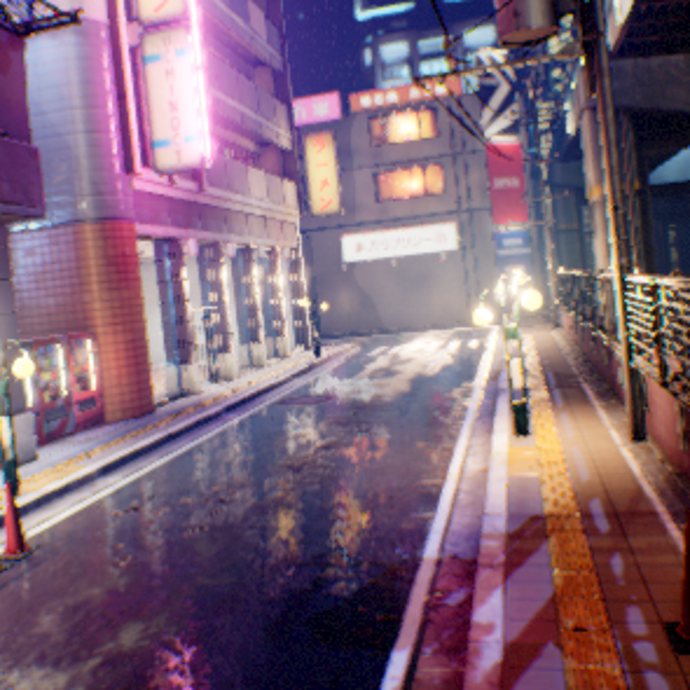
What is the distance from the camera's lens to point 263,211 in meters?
26.4

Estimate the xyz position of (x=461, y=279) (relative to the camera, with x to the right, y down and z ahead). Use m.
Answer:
(6.03, -3.58, 39.65)

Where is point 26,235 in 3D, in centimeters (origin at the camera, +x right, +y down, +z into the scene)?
(-731, -255, 1660)

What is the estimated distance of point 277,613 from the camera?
6.50 metres

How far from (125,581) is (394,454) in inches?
209

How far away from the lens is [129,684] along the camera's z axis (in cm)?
552

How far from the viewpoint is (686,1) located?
20399 mm

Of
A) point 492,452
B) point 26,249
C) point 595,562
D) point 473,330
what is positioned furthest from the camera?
point 473,330

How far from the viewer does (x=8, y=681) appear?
570 centimetres

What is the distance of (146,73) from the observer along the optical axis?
17.4 metres

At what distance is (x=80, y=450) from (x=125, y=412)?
3.13 metres

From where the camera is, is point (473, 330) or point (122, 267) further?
point (473, 330)

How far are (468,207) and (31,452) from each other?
2979cm

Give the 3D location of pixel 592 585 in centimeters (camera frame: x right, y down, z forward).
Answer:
(189, 183, 600)

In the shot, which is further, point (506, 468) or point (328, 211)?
point (328, 211)

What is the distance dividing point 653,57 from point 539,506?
2257cm

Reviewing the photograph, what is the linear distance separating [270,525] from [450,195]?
107ft

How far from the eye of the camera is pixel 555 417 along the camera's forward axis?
12585 mm

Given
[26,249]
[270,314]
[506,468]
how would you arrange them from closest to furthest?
[506,468] < [26,249] < [270,314]

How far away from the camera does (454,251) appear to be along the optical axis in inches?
1558

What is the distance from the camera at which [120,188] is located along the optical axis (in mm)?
16688

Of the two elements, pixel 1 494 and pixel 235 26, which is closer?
pixel 1 494

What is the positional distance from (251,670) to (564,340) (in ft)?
67.2
